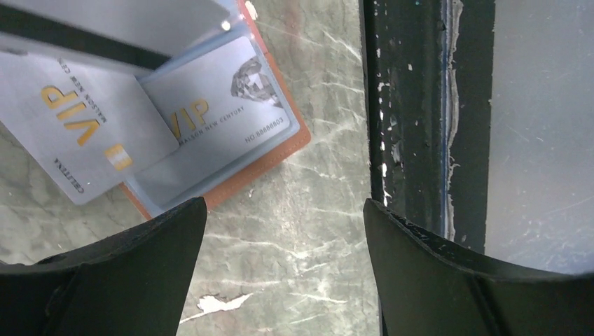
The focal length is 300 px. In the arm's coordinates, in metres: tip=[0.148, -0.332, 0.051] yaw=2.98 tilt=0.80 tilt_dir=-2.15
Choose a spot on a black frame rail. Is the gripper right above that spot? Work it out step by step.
Black frame rail: pixel (413, 127)
Going straight down, the gripper lands at: (260, 186)
Gap right in the picture ≈ 0.121 m
Gap up in the picture ≈ 0.036 m
Picture right, in the arm's axes = (cos(yaw), sin(yaw)) = (cos(2.98), sin(2.98)) = (-0.987, 0.161)
Picture up, in the arm's axes = (-sin(yaw), cos(yaw)) = (-0.161, -0.987)
Move = gap right · picture right + gap up · picture up = 0.121 · (-0.987, 0.161) + 0.036 · (-0.161, -0.987) = (-0.125, -0.016) m
Target = tip + move = (0.148, -0.332) + (-0.125, -0.016) = (0.023, -0.348) m
Length of the move = √((-0.125)² + (-0.016)²) = 0.126 m
Lined up (within 0.02 m)? 0.126 ≥ 0.02, so no
